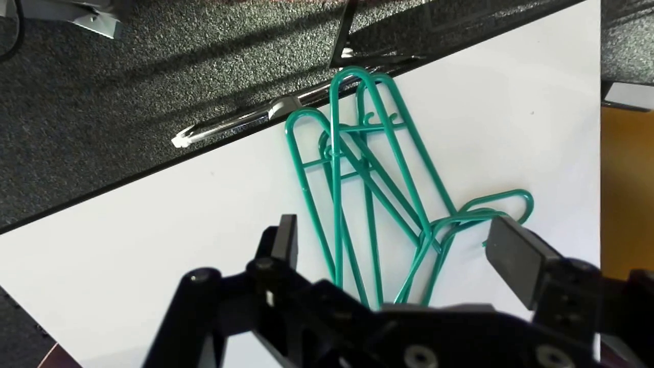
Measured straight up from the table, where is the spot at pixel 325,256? 17 millimeters
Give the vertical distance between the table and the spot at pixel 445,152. 0 millimeters
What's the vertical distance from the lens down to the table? 374 millimeters
